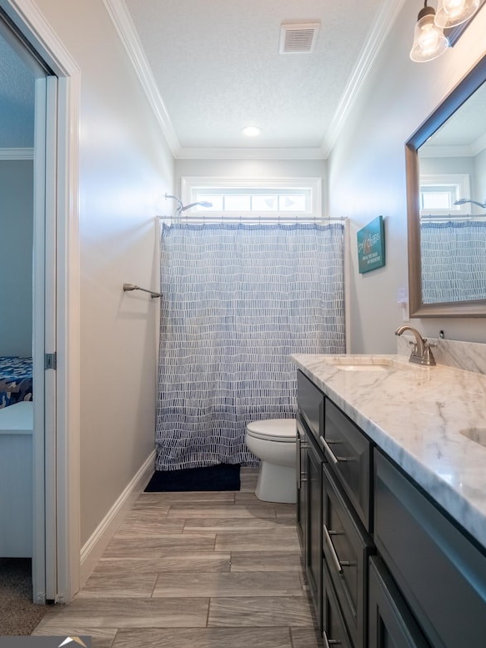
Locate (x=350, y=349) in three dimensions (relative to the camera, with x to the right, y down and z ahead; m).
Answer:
(0.79, 0.18, 2.44)

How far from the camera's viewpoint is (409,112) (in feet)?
4.75

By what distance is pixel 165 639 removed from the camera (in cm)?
113

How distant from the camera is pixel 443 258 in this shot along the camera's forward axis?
48.6 inches

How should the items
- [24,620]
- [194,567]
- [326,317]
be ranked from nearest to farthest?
1. [24,620]
2. [194,567]
3. [326,317]

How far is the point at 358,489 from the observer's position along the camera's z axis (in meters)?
0.69

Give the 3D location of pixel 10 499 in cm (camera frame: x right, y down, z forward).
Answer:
(-92, 69, 137)

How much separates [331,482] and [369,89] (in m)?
2.16

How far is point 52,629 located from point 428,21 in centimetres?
241

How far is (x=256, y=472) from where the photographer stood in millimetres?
2372

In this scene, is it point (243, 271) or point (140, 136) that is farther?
point (243, 271)

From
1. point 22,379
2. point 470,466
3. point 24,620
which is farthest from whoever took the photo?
point 22,379

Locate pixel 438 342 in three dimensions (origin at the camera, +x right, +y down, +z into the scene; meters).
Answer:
(0.74, 0.07, 1.24)

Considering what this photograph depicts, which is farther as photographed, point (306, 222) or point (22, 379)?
point (306, 222)

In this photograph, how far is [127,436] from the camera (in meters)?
1.88

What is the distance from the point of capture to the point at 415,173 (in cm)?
140

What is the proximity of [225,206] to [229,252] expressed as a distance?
900 millimetres

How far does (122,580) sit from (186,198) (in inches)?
111

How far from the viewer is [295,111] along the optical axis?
8.04 feet

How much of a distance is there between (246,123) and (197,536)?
280cm

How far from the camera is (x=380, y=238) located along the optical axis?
1781mm

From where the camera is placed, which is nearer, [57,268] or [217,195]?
[57,268]

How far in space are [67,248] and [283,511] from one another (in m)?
1.69
